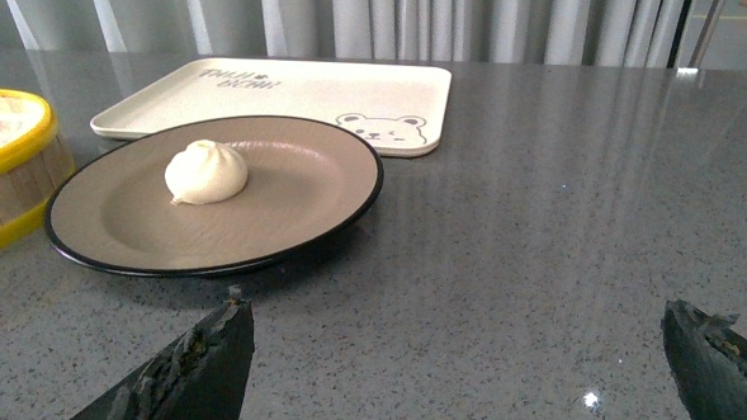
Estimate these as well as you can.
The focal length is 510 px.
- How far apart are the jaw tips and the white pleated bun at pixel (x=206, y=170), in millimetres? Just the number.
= 308
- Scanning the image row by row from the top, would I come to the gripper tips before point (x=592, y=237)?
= no
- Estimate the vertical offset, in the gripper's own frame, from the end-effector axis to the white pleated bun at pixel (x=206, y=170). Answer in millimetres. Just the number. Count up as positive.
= -94
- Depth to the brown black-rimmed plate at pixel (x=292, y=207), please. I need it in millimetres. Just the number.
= 374
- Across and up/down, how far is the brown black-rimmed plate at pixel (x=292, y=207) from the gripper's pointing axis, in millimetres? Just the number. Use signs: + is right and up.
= -93, -122
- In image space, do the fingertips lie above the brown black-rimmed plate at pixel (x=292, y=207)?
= no
